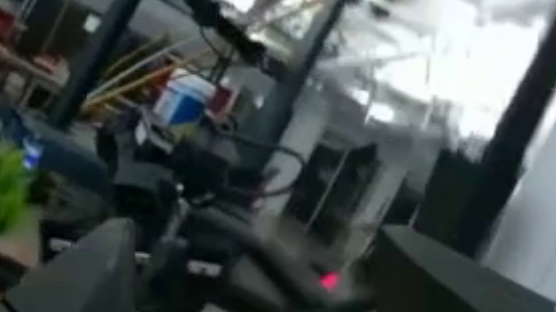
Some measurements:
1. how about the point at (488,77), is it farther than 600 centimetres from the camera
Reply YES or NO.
NO.
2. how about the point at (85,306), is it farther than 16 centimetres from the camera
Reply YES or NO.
NO.
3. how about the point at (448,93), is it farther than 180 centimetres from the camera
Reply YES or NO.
YES.
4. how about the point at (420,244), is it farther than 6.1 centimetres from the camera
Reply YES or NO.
YES.
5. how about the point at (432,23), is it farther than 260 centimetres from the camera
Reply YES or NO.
YES.
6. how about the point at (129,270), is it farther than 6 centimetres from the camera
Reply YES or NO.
YES.
